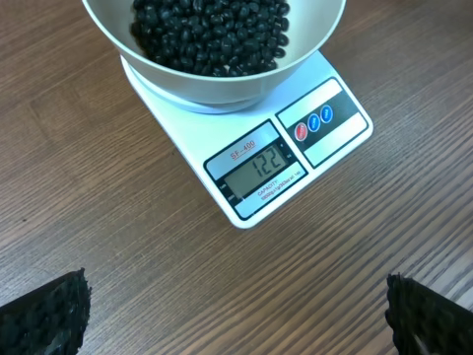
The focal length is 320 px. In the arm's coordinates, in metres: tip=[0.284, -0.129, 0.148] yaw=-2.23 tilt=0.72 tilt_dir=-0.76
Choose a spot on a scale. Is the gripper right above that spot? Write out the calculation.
Scale: pixel (329, 133)
Going straight down, the gripper lands at: (226, 274)
Offset right in the picture: about 0.084 m
Offset up in the picture: about 0.115 m
Picture right, in the arm's axes = (cos(yaw), sin(yaw)) = (cos(-2.23), sin(-2.23)) = (-0.612, -0.790)
Picture up, in the arm's axes = (-sin(yaw), cos(yaw)) = (0.790, -0.612)
Move = offset right * picture right + offset up * picture up = 0.084 * (-0.612, -0.790) + 0.115 * (0.790, -0.612) = (0.039, -0.137) m
Goal = tip + move = (0.284, -0.129) + (0.039, -0.137) = (0.323, -0.266) m
Distance to move = sqrt(0.039^2 + (-0.137)^2) = 0.142 m
Lined up (within 0.02 m)? 0.142 >= 0.02, so no
